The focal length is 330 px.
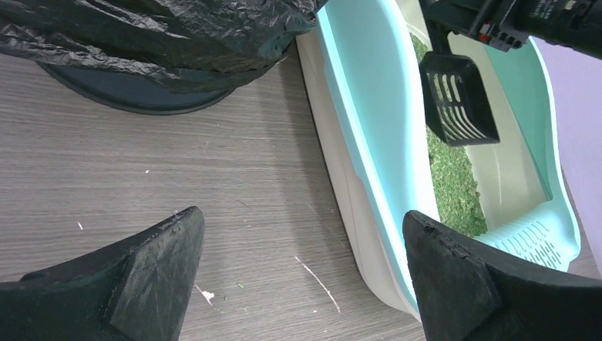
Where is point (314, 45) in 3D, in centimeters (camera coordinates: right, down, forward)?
(1.5, -14.2, 38.0)

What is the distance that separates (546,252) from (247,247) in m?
0.348

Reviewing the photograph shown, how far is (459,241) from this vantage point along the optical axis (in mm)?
98

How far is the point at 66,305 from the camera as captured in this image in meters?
0.064

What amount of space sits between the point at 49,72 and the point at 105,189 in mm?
114

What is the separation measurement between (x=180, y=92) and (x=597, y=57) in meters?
0.333

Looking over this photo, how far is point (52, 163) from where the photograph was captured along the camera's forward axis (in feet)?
0.908

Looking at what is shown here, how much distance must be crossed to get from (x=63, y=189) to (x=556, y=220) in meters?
0.547

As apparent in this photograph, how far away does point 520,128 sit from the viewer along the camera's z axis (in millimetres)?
480

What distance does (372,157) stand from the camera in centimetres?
31.3

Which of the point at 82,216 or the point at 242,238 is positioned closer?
the point at 82,216

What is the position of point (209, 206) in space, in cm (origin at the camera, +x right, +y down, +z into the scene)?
(-9.0, 3.5, 32.8)

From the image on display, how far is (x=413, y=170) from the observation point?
291 mm

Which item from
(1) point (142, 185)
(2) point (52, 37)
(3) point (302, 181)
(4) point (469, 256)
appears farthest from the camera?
(3) point (302, 181)

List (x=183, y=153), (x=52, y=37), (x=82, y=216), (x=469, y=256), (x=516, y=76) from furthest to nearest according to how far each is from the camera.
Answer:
(x=516, y=76) → (x=183, y=153) → (x=82, y=216) → (x=52, y=37) → (x=469, y=256)

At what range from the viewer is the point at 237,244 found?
0.329m

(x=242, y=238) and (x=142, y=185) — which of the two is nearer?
(x=142, y=185)

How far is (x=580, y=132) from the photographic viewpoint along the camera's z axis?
707 mm

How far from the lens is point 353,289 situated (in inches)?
14.77

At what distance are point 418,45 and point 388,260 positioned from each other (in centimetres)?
41.6

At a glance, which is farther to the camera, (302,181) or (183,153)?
(302,181)

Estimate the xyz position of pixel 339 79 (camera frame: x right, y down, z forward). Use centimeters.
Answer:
(3.8, -9.0, 33.1)

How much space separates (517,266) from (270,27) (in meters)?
0.157
